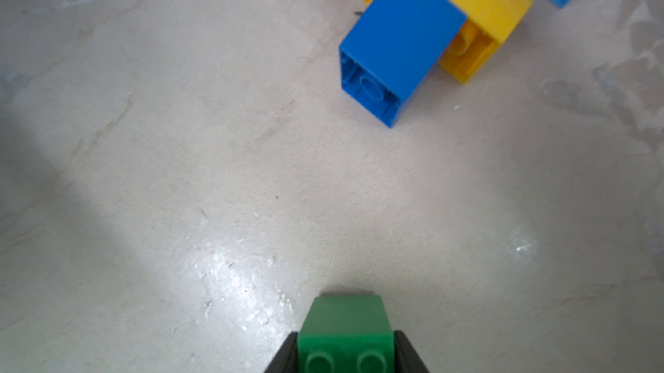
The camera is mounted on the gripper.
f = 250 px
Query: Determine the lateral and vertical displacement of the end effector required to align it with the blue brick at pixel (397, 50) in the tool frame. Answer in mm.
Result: 19 mm right, 97 mm up
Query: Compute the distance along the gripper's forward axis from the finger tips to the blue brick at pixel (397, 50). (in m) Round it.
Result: 0.05 m
